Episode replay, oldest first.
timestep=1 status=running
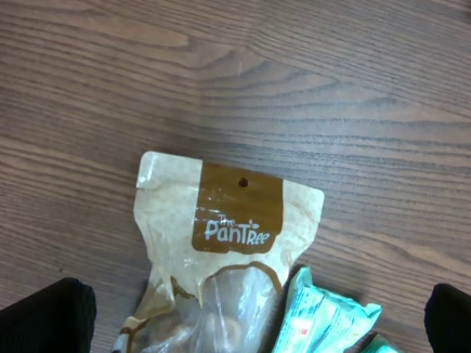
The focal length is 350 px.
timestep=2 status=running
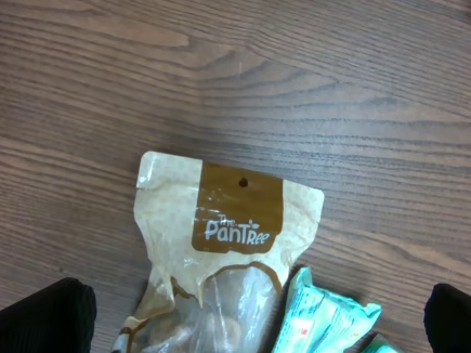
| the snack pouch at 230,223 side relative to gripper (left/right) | left |
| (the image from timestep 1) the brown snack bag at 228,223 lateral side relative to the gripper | left |
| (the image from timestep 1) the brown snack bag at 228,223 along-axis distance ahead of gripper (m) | 0.140 |
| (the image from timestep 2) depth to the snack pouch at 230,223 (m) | 0.251 |
